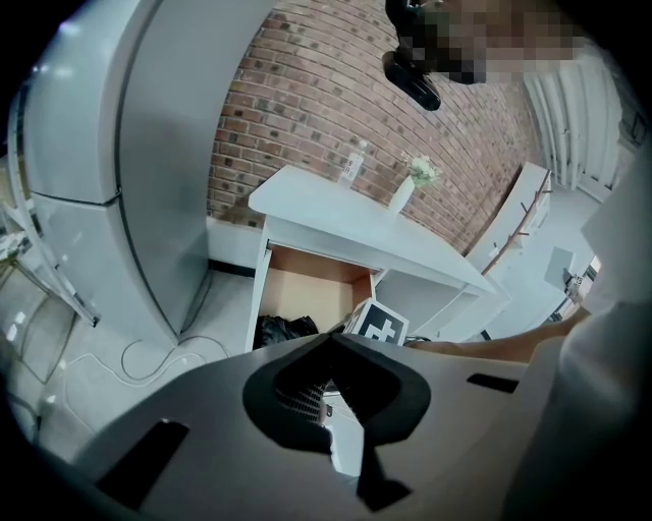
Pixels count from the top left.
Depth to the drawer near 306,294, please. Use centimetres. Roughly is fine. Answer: 41 cm.
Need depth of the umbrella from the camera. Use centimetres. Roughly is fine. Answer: No umbrella visible.
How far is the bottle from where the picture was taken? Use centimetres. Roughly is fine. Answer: 58 cm.
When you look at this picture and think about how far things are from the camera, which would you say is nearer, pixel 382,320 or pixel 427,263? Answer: Pixel 382,320.
